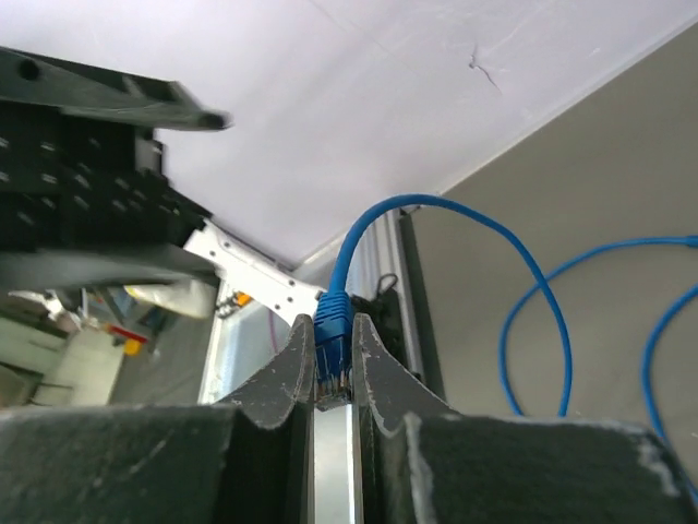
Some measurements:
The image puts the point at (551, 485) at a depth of 1.2 inches.
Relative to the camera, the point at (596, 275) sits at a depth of 18.6 inches.
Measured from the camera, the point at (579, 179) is 21.4 inches away.
